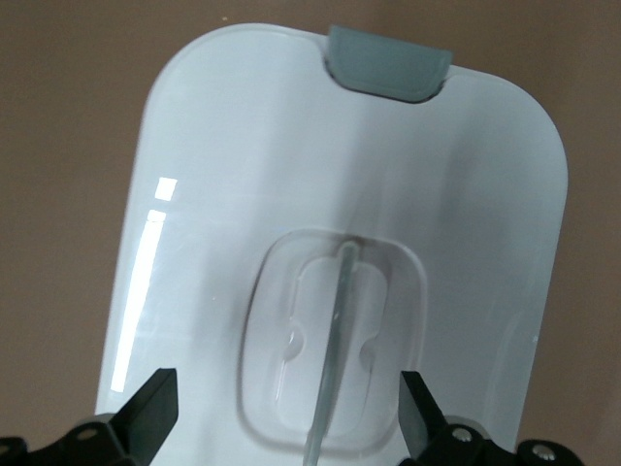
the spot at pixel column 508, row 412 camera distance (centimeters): 23.1
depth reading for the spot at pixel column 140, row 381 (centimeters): 21.0
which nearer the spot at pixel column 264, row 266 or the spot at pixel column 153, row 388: spot at pixel column 153, row 388
